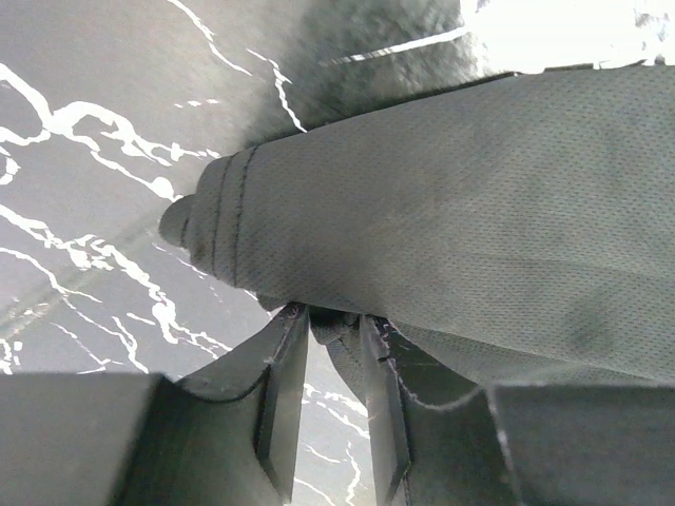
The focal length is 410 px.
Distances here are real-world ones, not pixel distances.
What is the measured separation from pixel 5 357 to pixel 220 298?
128mm

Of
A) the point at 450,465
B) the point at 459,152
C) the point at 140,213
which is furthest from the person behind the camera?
the point at 140,213

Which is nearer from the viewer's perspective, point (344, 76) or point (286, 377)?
point (286, 377)

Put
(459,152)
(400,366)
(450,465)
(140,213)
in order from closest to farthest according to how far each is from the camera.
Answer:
(450,465)
(400,366)
(459,152)
(140,213)

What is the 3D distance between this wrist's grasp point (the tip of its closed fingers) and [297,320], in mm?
32

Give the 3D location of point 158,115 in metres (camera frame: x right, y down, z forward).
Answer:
(-0.058, -0.046, 0.132)

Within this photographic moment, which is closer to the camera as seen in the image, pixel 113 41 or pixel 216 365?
pixel 216 365

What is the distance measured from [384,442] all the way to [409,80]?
0.094m

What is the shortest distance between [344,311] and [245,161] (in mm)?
58

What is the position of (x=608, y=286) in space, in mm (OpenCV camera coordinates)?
(75, 8, 113)

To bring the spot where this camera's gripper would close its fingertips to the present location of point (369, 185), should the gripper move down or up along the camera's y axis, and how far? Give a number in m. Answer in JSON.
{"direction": "up", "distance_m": 0.040}

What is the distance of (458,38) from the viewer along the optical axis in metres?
0.110

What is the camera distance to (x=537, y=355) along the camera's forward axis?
0.130 metres

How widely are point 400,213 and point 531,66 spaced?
2.08 inches

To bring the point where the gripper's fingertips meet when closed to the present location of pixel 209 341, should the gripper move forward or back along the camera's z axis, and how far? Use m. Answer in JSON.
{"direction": "forward", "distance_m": 0.026}

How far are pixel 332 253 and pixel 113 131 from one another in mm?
86

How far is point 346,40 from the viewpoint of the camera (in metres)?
0.114

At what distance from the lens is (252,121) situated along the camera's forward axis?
0.128 metres

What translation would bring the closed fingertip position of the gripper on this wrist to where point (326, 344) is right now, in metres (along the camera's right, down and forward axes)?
(-0.003, 0.013, 0.001)

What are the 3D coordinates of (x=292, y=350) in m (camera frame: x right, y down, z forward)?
(-0.012, 0.024, 0.105)

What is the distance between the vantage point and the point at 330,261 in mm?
123

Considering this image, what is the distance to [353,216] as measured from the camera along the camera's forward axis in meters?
0.118

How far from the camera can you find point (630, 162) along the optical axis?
10.3 cm

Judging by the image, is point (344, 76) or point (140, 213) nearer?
point (344, 76)

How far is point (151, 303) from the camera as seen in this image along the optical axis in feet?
0.557

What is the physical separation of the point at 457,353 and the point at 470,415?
10.2 cm

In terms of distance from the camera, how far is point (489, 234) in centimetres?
11.2
